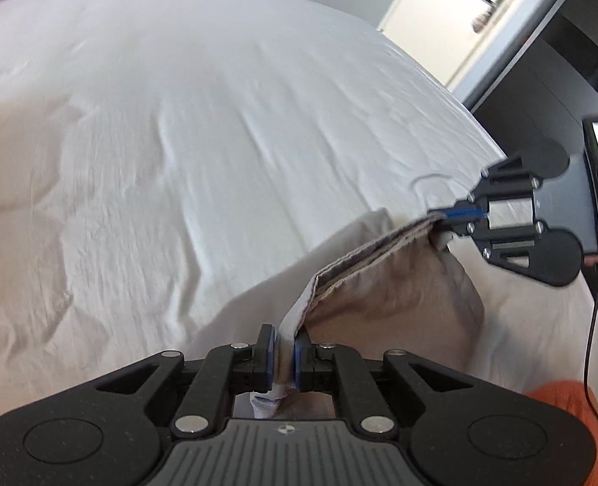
From where the camera is, is pixel [553, 284] the more distant one compared to pixel [260, 67]? Return a boolean. False
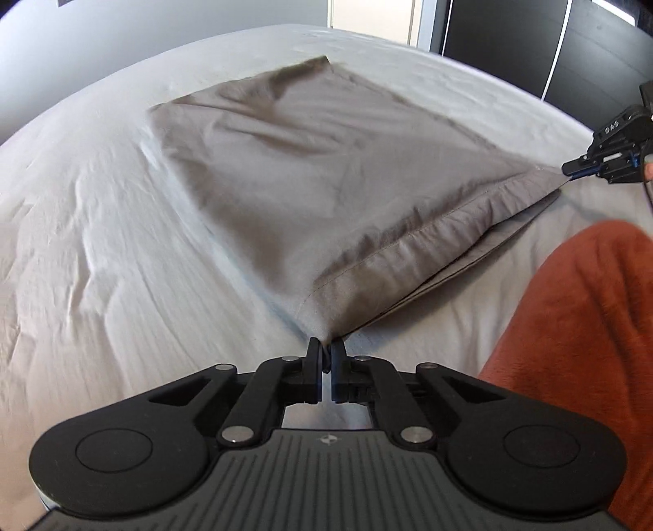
From where the camera is, is pixel [193, 172] the more distant one compared to pixel [289, 118]? Return a boolean. False
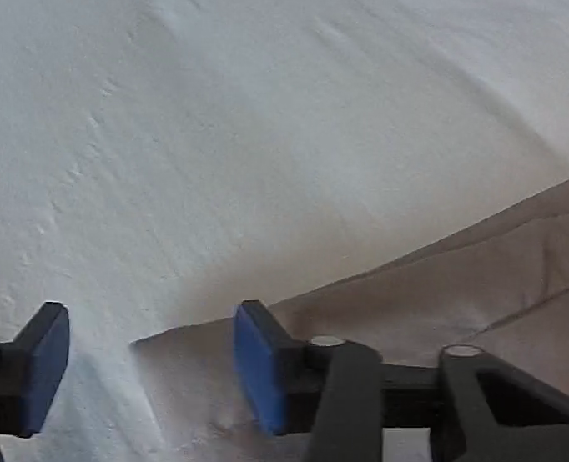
From where the camera is, is pixel [328, 201] the more distant one compared to pixel [139, 369]? Return a boolean. True
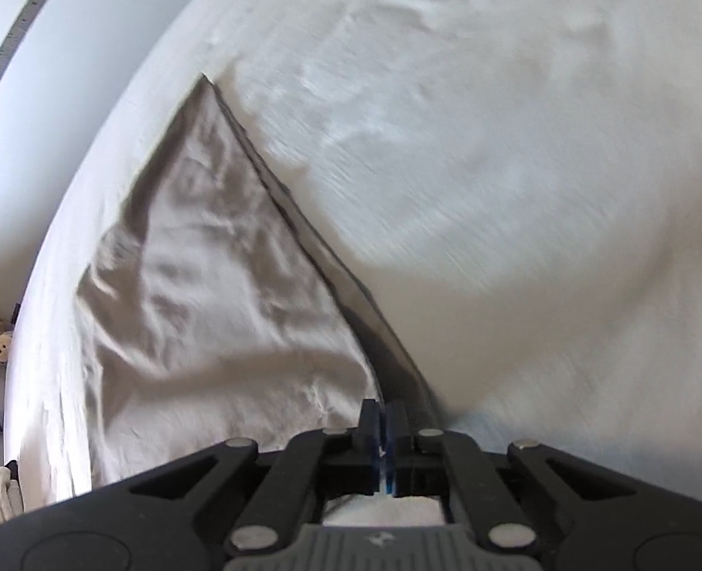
From where the camera is, is pixel [450, 41] the more distant one compared to pixel [546, 94]? Return a boolean. True
